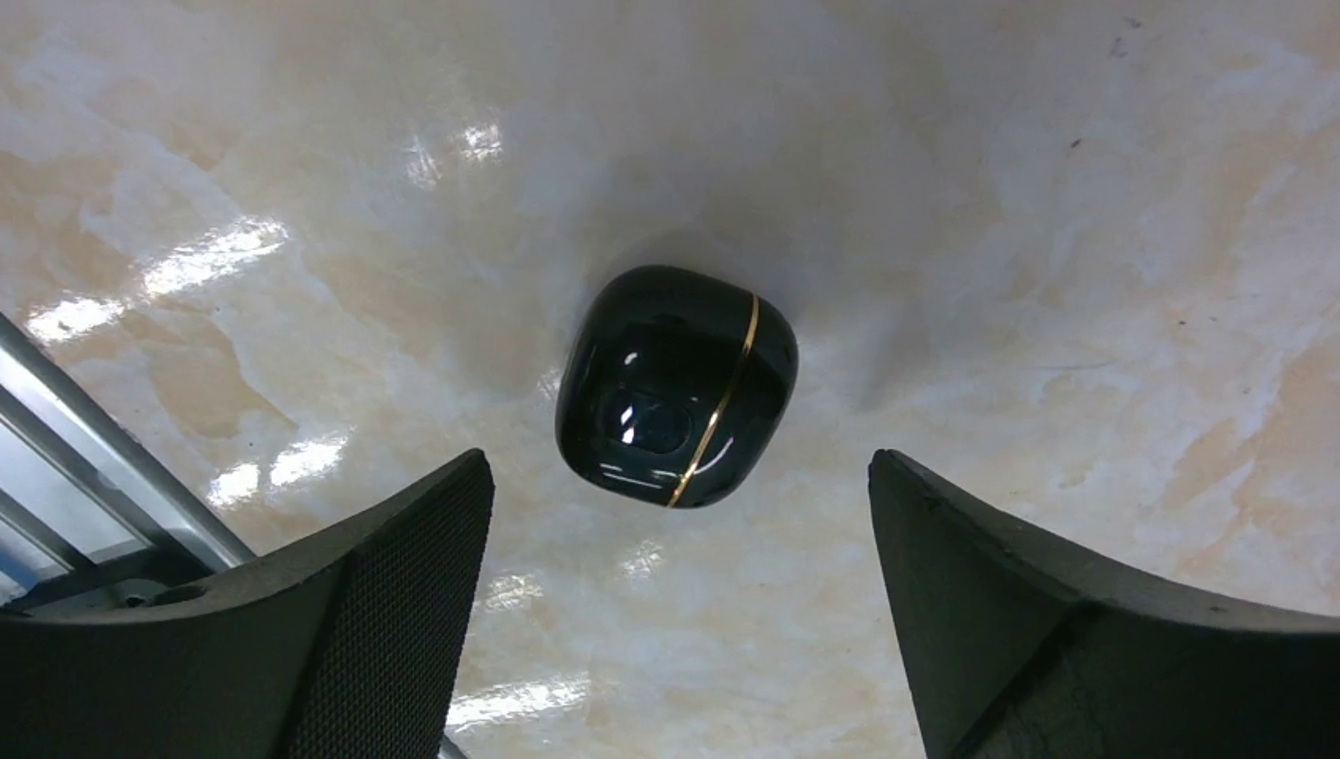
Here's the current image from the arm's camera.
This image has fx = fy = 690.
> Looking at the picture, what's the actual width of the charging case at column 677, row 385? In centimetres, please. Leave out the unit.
4.3
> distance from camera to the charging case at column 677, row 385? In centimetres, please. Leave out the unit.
12.8
